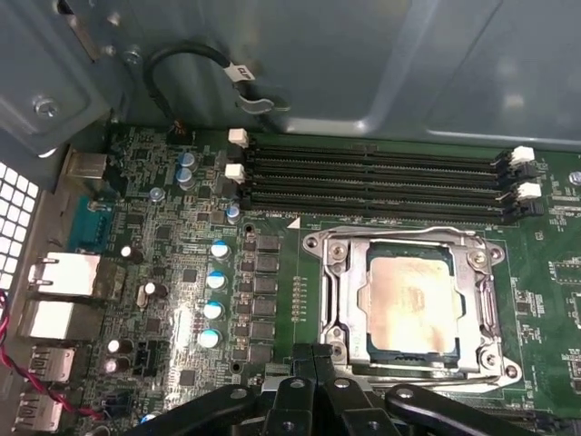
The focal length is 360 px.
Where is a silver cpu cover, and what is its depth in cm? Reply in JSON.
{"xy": [408, 317], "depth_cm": 16.4}
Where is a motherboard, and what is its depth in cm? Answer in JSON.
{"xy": [231, 276], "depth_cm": 17.5}
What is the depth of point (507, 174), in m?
0.185
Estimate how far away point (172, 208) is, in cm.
18.6
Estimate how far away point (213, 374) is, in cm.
16.1
